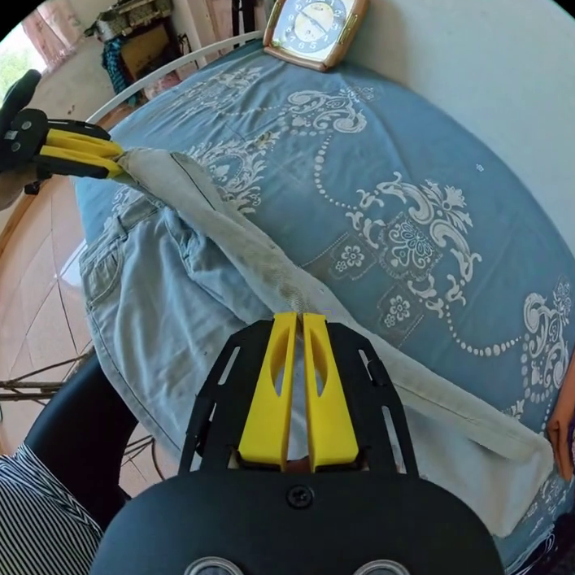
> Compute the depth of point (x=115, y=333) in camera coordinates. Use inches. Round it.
Its depth is about 18 inches.
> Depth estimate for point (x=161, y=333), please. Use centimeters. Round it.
Somewhere near 46 centimeters.
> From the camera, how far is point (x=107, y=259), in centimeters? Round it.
52 centimeters from the camera.
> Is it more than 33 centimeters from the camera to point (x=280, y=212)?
Yes
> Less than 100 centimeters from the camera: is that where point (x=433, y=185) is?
Yes
